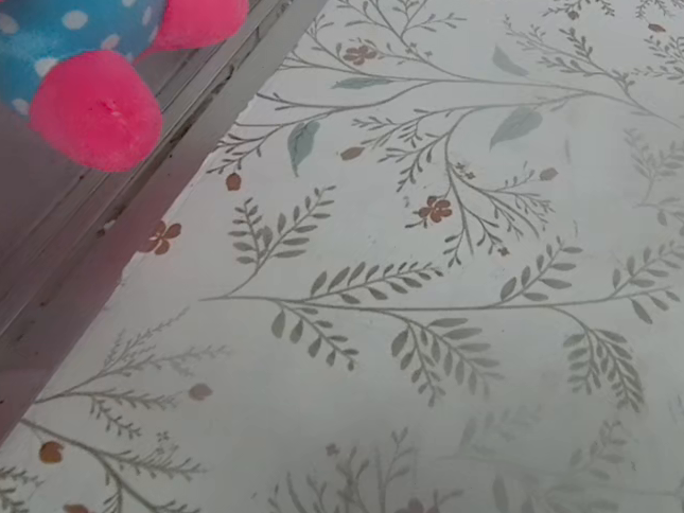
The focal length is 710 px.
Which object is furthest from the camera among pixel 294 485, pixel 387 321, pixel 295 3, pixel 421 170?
pixel 295 3

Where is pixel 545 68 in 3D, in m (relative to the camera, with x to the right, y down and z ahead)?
(0.097, -0.084, 0.323)

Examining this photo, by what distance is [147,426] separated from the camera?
24.1 cm

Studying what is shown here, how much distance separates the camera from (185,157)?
317 mm

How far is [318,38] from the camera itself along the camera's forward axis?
358mm

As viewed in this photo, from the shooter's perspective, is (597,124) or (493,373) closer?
(493,373)

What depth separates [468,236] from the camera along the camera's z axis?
268mm

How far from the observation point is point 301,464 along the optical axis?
22.5 cm

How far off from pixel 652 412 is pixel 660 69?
0.556ft

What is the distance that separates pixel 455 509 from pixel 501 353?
0.050m

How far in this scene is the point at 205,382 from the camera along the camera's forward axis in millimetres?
248

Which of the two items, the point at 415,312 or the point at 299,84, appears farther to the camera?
the point at 299,84

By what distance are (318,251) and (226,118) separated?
92 mm

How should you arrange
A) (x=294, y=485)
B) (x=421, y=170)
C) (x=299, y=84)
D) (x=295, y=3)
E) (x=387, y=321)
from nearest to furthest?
(x=294, y=485), (x=387, y=321), (x=421, y=170), (x=299, y=84), (x=295, y=3)

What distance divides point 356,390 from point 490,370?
43 millimetres

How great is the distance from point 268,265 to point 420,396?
77 mm

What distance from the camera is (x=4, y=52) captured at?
24.3cm

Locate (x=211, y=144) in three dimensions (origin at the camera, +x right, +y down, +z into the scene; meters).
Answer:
(-0.055, -0.047, 0.320)

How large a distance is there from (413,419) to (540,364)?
0.044 m

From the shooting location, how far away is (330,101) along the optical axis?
328 mm

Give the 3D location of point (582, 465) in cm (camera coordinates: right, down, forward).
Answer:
(7.1, 5.7, 21.0)

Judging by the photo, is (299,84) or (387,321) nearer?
(387,321)

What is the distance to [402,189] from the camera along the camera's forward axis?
0.289 m
